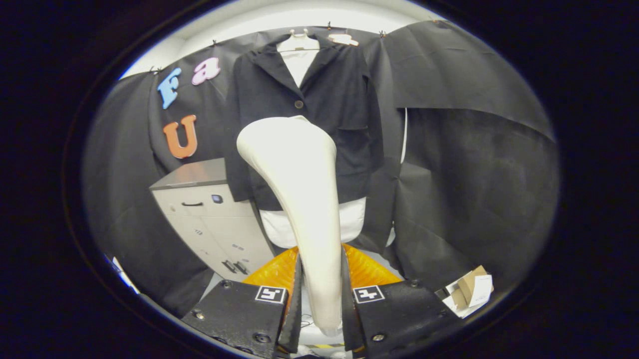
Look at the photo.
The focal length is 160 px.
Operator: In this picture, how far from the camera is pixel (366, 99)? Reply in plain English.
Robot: 41 centimetres or so.
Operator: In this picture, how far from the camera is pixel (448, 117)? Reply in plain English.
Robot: 54 centimetres or so.
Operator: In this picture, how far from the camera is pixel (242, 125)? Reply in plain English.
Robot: 35 centimetres or so.
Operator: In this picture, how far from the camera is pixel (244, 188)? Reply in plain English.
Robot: 41 centimetres or so.
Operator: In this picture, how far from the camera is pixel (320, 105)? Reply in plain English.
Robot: 36 centimetres or so.
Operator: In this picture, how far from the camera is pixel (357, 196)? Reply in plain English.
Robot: 46 centimetres or so.
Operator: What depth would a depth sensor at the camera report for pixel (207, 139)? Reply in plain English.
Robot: About 70 centimetres from the camera.
